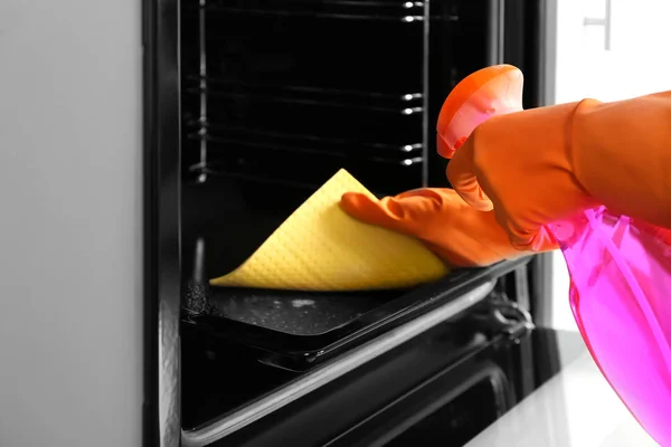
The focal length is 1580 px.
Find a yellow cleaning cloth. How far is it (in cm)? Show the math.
Pixel: (333, 250)
Edges: (210, 282), (434, 255)
Span in the image = √((434 − 210)² + (282 − 255)²) = 226 px
Physical span ≈ 22.0 cm
Depth = focal length × physical span ÷ span in the image = 1580 × 22.0 ÷ 226 = 153.8 cm
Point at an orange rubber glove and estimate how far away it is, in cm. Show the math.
Pixel: (438, 224)
Edges: (345, 195), (523, 253)
Span in the image = √((523 − 345)² + (253 − 195)²) = 187 px
Physical span ≈ 18.5 cm
Depth = focal length × physical span ÷ span in the image = 1580 × 18.5 ÷ 187 = 156.3 cm
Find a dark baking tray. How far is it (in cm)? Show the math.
Pixel: (323, 314)
Edges: (186, 321), (528, 260)
Span in the image = √((528 − 186)² + (321 − 260)²) = 347 px
Physical span ≈ 31.9 cm
Depth = focal length × physical span ÷ span in the image = 1580 × 31.9 ÷ 347 = 145.3 cm
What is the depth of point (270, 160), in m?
1.812
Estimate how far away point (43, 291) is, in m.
1.180
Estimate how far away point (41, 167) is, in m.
1.168
